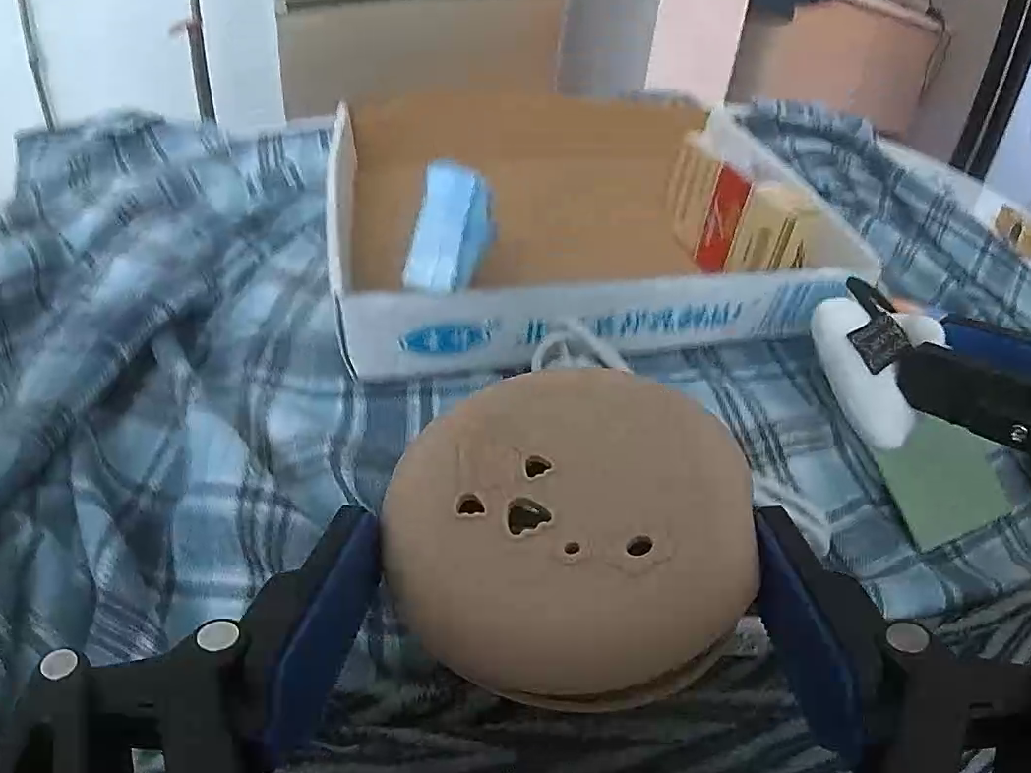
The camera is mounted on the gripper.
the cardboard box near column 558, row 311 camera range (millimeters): 216
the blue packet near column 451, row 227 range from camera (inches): 7.5
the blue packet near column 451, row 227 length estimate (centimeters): 4.2
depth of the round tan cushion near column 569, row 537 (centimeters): 10.7
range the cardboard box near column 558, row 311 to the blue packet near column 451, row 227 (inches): 2.0
